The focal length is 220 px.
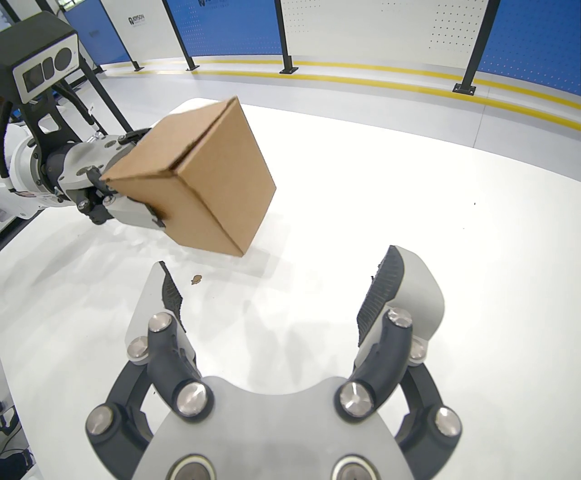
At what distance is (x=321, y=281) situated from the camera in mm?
230

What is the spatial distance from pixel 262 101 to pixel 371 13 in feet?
3.249

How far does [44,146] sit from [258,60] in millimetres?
2754

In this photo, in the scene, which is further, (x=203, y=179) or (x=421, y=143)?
(x=421, y=143)

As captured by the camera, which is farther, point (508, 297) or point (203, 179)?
point (508, 297)

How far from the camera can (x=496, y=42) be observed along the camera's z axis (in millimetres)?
1123

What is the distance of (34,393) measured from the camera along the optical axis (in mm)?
222

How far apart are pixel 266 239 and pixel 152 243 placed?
159 millimetres

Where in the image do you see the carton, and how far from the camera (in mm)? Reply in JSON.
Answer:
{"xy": [199, 181], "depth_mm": 136}

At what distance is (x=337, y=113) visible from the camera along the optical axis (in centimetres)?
151.4

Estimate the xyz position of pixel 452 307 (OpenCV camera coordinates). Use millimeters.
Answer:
(155, 56, 194)

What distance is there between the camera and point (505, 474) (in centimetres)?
13.0

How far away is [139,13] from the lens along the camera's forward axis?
241.2 centimetres

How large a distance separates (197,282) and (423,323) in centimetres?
23.2

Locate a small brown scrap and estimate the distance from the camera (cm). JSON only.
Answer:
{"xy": [197, 280], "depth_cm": 25.8}

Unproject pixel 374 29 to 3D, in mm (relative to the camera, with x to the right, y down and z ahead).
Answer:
(681, -1563, 1458)

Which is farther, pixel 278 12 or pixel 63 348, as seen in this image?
pixel 278 12

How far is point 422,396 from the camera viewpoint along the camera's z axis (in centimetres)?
7.4

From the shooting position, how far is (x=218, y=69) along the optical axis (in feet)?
7.876
